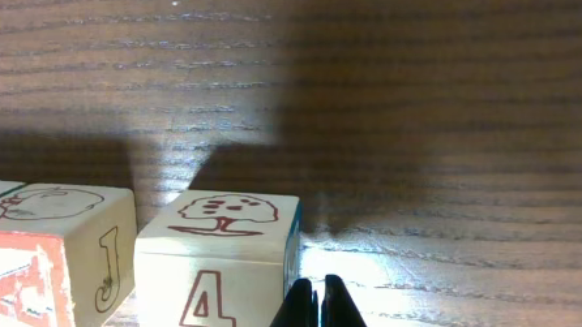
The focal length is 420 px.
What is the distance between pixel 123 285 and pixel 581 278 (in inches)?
4.69

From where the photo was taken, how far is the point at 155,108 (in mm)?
109

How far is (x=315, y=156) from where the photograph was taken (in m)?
0.107

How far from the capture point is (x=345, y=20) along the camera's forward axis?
98 mm

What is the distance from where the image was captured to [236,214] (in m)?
0.099

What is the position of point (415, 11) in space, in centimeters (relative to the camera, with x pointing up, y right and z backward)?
(3.5, 2.9, -9.5)

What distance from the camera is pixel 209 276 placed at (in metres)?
0.087

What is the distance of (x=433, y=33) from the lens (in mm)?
96

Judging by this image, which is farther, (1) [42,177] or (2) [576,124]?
(1) [42,177]

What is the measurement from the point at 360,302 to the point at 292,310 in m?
0.045

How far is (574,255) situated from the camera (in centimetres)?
10.5

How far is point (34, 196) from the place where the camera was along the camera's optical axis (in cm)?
10.8

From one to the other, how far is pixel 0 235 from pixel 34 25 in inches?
2.08

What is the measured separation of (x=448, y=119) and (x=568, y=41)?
0.032m

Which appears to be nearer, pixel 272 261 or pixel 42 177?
pixel 272 261

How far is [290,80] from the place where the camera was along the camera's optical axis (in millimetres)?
103

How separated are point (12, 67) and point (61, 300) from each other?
2.43 inches

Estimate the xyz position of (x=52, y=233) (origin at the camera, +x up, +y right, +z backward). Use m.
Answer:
(-0.014, -0.048, -0.088)

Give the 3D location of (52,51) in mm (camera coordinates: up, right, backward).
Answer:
(28, -60, -109)

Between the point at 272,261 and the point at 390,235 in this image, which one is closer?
the point at 272,261
